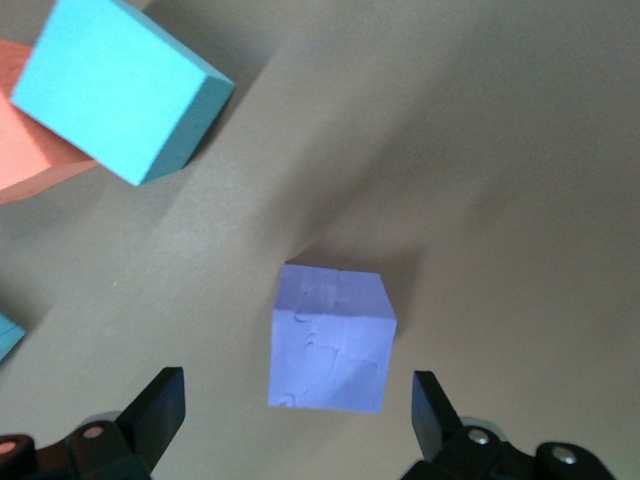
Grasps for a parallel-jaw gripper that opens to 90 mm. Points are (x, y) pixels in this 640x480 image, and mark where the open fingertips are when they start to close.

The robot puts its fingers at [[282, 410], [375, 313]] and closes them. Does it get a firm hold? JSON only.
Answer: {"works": false, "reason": "finger_hits_object"}

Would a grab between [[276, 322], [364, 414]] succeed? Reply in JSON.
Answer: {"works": false, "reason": "finger_hits_object"}

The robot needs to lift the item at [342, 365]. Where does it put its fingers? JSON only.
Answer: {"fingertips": [[257, 327], [398, 337]]}

